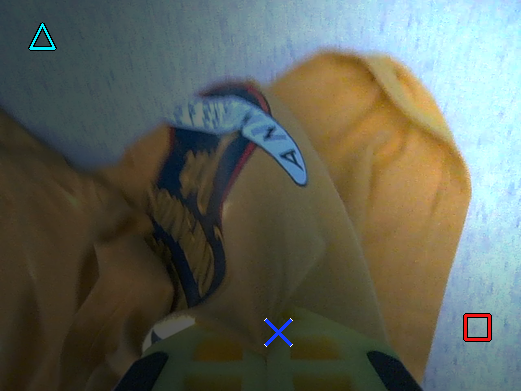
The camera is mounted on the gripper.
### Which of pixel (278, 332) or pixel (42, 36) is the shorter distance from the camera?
That's pixel (278, 332).

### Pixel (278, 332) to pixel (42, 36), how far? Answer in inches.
Roughly 15.7 inches.

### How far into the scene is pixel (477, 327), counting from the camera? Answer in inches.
Estimated at 8.1 inches.

